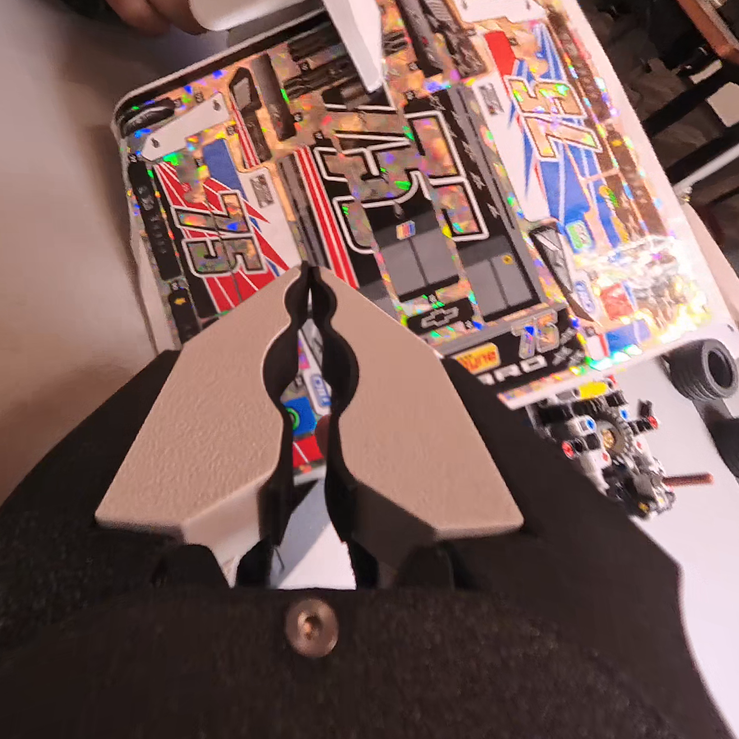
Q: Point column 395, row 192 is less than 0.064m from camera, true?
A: No.
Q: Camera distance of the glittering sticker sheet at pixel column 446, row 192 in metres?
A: 0.158m.
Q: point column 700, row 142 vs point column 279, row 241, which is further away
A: Point column 700, row 142.
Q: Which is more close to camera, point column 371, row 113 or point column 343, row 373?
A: Point column 343, row 373.
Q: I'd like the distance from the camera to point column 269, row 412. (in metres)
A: 0.081m.
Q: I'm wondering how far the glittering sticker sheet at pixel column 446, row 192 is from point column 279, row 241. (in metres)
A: 0.062m.
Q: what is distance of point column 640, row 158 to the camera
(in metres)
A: 0.171m.
